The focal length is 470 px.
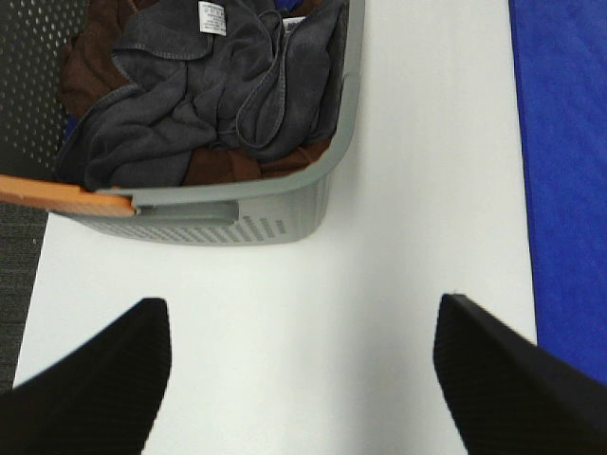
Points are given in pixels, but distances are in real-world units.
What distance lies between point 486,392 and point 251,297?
1.116 ft

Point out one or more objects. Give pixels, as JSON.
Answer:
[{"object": "grey basket", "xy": [238, 222]}]

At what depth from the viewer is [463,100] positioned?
0.47 metres

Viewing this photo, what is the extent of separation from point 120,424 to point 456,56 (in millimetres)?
486

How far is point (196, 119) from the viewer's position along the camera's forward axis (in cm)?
42.2

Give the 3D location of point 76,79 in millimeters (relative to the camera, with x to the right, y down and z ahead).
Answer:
(-198, -112, 414)

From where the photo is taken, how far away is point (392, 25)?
0.50 meters

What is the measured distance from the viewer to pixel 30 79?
0.38 metres

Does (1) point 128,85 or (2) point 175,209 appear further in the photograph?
(1) point 128,85

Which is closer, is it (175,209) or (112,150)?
(175,209)

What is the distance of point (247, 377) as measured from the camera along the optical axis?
0.40 metres

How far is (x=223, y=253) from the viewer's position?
435 mm

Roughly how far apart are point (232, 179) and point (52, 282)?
0.634 feet

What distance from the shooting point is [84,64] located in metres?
0.42

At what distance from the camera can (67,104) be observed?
1.367 feet

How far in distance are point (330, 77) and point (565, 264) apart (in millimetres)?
268

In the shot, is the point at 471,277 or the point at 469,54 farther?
the point at 469,54

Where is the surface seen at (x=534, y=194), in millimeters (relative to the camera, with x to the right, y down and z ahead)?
(217, -11, 440)
